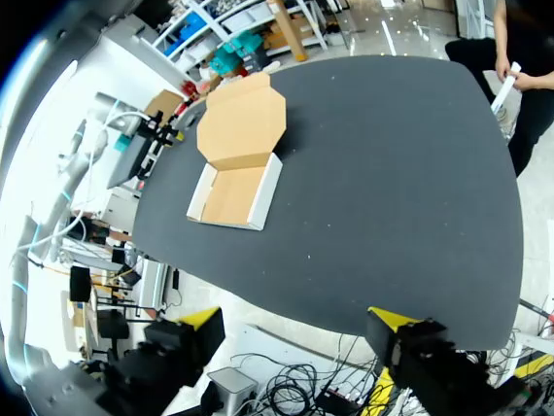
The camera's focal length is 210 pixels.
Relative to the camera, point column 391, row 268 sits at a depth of 24.0 cm.
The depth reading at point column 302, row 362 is 78.5 cm.
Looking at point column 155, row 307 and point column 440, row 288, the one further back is point column 155, row 307.
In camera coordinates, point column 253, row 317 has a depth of 109.5 cm.
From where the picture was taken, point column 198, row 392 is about 108.6 cm away.
